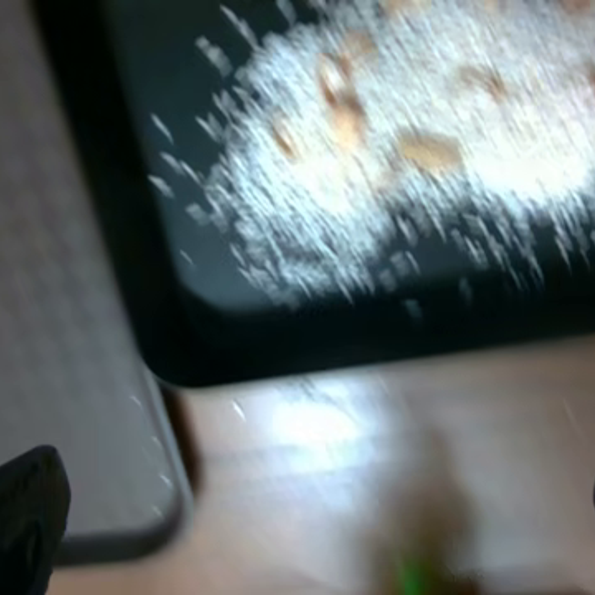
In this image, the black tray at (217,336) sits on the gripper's left.
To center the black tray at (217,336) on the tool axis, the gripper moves 5.2cm left and 5.7cm down.
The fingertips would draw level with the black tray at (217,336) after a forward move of 16.1cm.
